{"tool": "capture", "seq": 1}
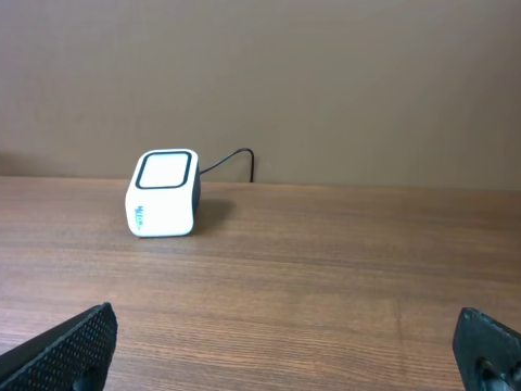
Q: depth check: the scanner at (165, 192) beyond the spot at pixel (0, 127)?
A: no
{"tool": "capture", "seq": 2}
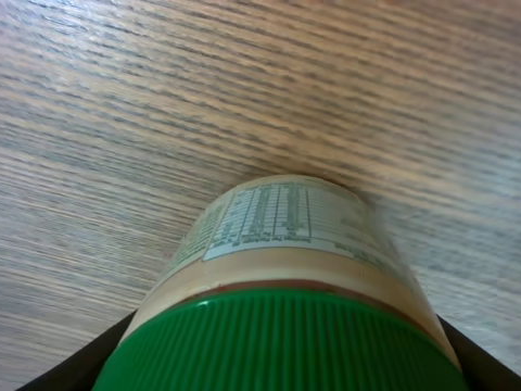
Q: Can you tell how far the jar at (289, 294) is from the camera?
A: 5.6 centimeters
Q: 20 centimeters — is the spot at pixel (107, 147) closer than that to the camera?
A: yes
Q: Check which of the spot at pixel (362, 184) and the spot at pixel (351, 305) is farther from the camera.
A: the spot at pixel (362, 184)
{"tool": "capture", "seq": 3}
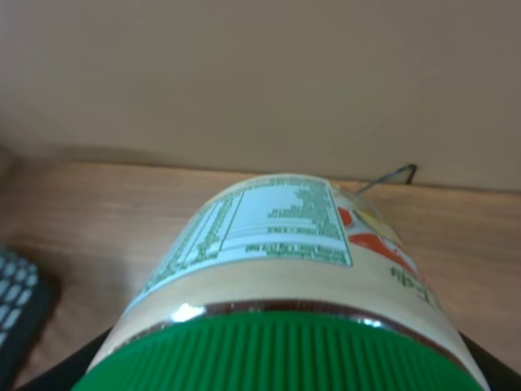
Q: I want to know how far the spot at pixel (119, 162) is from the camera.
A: 75.4 centimeters
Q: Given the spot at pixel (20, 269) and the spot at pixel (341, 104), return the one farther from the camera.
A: the spot at pixel (20, 269)
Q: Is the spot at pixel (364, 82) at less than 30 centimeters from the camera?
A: no
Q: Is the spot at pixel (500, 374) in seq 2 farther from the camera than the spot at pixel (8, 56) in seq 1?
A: no
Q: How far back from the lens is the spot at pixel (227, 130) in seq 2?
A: 10.6 centimeters
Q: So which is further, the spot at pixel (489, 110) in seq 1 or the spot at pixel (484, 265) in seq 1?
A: the spot at pixel (489, 110) in seq 1
